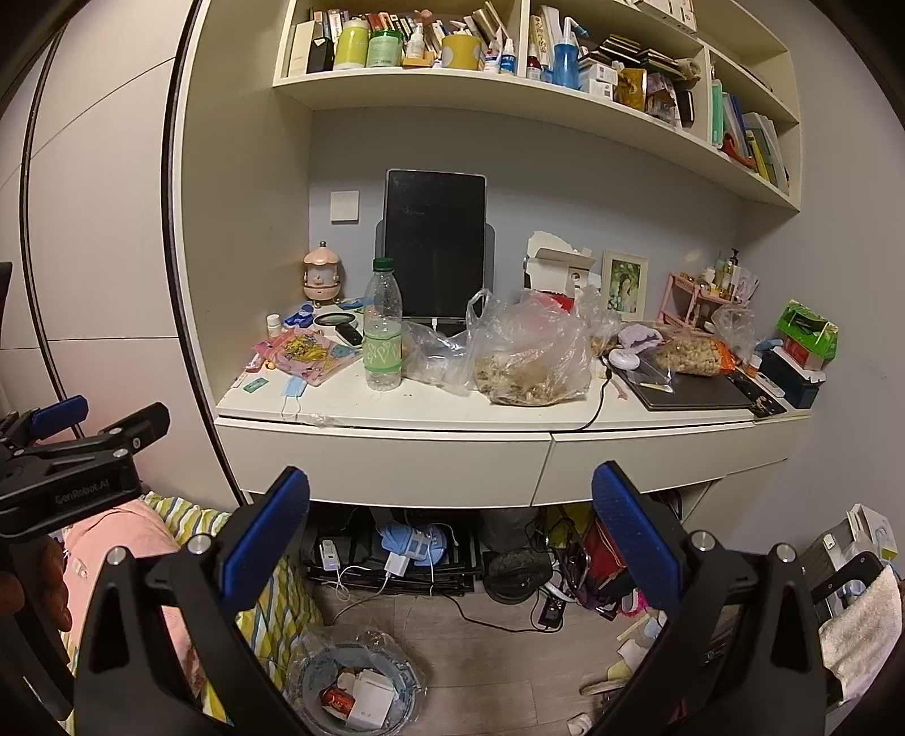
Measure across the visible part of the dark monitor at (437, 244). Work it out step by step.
Actual size: about 21.5 cm
Edge pixels: (383, 244), (485, 244)
Apparent size = 485 - 383 = 102 px
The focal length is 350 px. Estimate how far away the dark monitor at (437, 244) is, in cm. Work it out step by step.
Depth = focal length * actual size / apparent size = 350 * 21.5 / 102 = 73.8 cm
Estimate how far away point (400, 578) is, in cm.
86.2
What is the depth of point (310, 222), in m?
0.91
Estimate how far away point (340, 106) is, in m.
0.72
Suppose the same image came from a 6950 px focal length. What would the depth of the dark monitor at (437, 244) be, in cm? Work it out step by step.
Depth = focal length * actual size / apparent size = 6950 * 21.5 / 102 = 1465.0 cm
